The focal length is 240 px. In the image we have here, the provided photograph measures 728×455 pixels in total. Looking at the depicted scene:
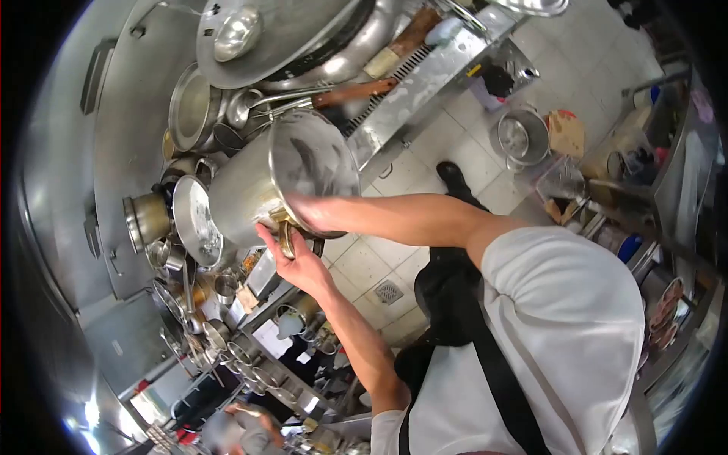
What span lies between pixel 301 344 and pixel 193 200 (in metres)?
1.915

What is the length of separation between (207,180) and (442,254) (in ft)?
2.060

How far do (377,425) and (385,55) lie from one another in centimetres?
75.5

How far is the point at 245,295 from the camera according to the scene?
0.812m

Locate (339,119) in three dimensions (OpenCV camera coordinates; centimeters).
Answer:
(-9.2, -27.8, 57.1)

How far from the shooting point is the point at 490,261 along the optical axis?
229 mm

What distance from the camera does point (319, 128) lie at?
0.482 m

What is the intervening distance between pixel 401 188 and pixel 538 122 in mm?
813

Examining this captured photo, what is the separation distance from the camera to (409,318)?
5.074 feet

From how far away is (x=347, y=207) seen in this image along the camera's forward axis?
36.0 cm

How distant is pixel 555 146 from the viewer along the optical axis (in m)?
0.786

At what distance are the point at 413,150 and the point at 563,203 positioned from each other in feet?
2.629

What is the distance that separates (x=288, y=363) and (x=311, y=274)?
1895 mm

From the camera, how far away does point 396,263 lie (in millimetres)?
1481

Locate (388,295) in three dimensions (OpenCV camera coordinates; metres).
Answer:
(0.093, 0.483, 1.546)

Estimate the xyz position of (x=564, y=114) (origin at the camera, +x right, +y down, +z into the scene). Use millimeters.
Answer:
(865, -501, 716)

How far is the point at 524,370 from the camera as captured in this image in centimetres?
12.0

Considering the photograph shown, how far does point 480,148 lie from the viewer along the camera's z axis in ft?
3.762
